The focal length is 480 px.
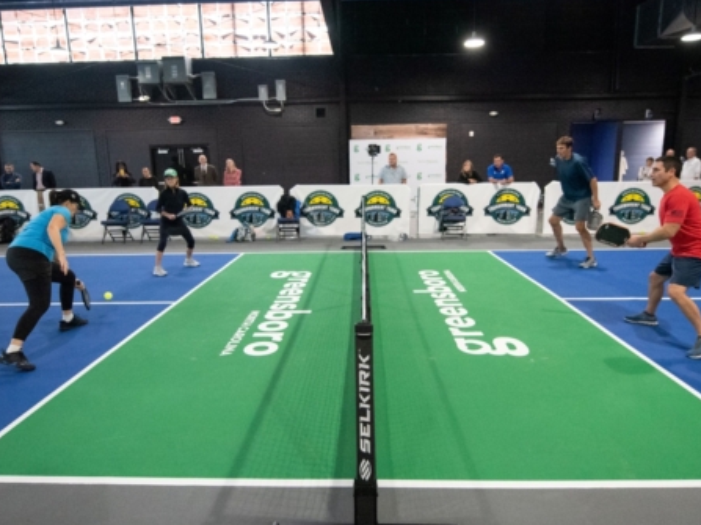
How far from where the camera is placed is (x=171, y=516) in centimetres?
264

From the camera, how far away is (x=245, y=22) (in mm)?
16779

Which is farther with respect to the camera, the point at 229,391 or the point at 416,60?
the point at 416,60

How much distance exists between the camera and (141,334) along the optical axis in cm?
550

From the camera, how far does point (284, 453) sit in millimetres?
3218

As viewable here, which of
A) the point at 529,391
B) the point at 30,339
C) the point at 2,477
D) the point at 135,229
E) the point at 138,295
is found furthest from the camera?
the point at 135,229

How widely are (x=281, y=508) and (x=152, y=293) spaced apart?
5.33 metres

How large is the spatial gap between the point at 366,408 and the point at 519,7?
17756 millimetres

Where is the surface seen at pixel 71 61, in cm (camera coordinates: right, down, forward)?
(-1006, -724, 1739)

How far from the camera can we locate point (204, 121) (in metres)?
17.7

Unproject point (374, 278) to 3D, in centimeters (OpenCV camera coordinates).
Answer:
(38, 26, 784)

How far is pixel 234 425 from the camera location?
3.58 meters

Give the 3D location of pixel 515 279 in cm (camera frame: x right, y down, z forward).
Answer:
(261, 27, 756)

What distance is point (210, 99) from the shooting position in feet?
54.0

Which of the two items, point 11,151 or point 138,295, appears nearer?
point 138,295

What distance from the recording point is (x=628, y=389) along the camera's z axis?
3.97m

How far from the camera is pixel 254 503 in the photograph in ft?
9.00

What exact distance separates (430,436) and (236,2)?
1721cm

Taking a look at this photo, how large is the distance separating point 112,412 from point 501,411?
9.93ft

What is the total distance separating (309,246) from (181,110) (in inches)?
392

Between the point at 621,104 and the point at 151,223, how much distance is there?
16192 mm

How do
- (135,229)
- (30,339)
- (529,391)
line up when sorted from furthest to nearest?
(135,229), (30,339), (529,391)

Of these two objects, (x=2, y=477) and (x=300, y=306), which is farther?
(x=300, y=306)
